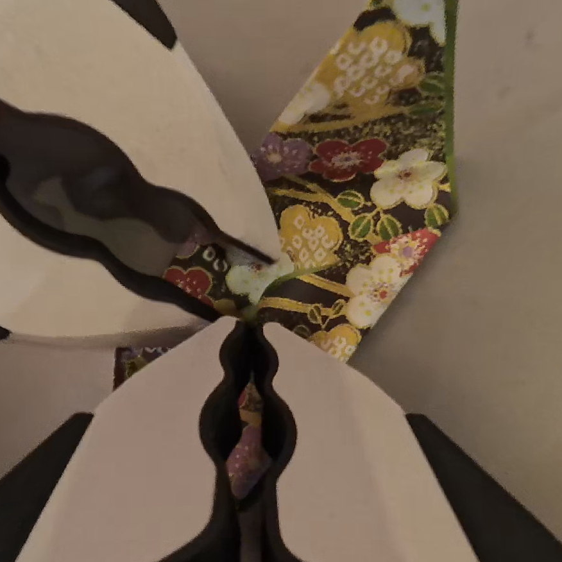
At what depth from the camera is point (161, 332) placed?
127mm

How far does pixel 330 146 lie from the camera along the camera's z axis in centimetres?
13.2

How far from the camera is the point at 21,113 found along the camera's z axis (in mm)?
102

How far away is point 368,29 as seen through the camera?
101mm

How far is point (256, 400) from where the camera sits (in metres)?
0.141

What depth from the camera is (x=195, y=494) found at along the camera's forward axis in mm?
73

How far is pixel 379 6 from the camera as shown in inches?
3.82

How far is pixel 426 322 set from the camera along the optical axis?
0.135 metres

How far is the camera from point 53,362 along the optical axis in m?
0.167
